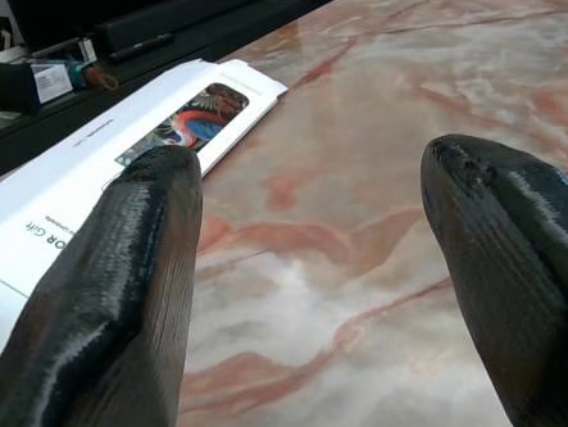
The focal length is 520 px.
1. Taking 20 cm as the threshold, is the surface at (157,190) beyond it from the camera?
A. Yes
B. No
B.
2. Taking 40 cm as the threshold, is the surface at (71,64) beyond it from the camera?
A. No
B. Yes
B.
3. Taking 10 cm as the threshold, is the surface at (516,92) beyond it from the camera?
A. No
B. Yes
B.
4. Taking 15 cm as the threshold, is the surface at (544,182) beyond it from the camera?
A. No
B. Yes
A.
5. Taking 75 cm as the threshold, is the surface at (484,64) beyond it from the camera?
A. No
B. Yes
A.
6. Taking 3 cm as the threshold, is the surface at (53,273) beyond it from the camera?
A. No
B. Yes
B.
